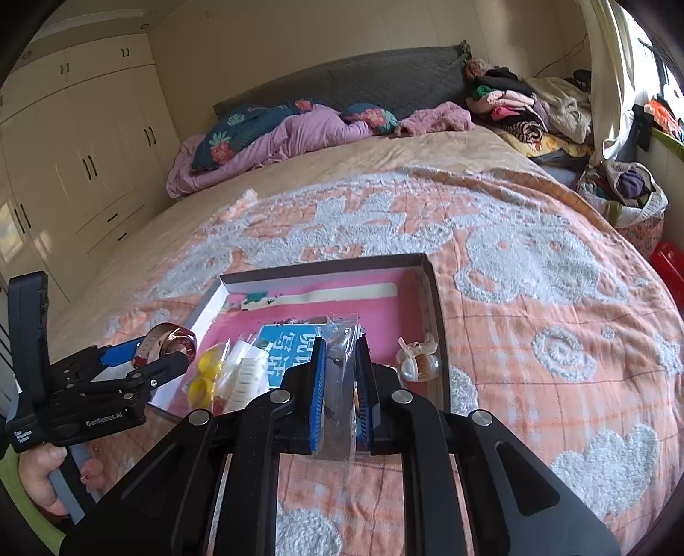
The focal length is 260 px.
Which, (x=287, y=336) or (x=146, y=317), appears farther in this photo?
(x=146, y=317)

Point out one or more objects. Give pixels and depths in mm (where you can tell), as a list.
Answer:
- small clear bag (340, 342)
- clear clip (419, 362)
- white comb (248, 379): 213 mm

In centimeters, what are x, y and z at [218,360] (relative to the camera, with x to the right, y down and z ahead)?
(-12.1, 8.0, 23.5)

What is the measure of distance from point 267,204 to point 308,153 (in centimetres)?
75.9

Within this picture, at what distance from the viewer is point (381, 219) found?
1.568 ft

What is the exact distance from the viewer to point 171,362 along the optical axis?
155 mm

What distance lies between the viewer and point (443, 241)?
0.375 meters

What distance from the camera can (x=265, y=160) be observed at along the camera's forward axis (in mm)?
1368

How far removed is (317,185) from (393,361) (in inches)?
24.73

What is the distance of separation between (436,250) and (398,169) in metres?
0.409

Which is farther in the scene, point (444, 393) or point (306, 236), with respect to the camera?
point (306, 236)

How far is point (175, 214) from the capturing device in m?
1.126

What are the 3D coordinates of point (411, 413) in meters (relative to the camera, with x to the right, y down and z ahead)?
(0.020, 0.038, 0.067)

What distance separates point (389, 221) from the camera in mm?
464

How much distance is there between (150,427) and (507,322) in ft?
1.391

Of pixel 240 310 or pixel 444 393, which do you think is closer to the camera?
pixel 444 393

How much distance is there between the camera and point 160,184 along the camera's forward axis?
6.847 ft

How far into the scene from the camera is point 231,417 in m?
0.067
